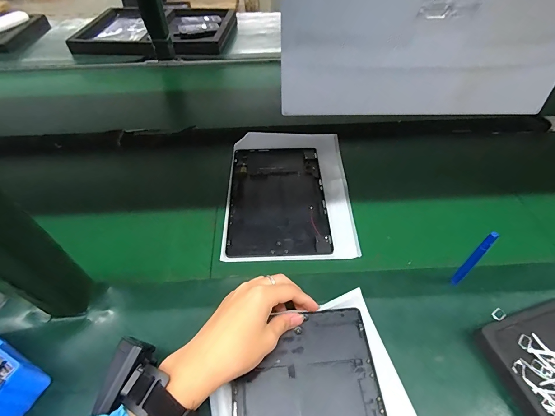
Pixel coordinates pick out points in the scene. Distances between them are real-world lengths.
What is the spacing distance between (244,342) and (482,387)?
0.257 m

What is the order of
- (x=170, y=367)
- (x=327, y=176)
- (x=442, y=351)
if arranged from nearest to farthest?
(x=170, y=367) < (x=442, y=351) < (x=327, y=176)

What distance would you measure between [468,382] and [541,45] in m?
0.462

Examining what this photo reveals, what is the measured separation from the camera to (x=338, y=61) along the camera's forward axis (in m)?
0.463

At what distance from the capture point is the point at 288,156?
587 mm

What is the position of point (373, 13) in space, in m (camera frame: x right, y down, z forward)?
(0.127, -0.259, 0.415)

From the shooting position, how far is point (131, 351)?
0.994 feet

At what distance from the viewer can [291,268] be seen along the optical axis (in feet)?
1.412

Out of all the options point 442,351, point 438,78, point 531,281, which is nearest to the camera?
point 442,351

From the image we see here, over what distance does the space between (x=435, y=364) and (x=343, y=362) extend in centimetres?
10.5

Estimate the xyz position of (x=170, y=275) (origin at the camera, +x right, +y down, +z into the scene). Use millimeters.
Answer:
(-144, 92, 422)

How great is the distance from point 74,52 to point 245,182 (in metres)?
0.696

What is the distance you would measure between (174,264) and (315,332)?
8.29 inches

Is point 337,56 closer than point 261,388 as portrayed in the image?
No

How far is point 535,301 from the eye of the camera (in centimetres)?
38.4

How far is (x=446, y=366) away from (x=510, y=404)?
62 mm

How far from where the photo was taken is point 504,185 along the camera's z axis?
679 millimetres

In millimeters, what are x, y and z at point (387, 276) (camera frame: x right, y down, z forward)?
(148, 93, 420)

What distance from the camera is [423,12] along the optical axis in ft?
1.328

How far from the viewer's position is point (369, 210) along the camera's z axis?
497mm

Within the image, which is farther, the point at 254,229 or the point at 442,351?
the point at 254,229

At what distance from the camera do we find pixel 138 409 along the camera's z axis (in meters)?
0.256

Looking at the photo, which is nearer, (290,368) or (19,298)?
(290,368)
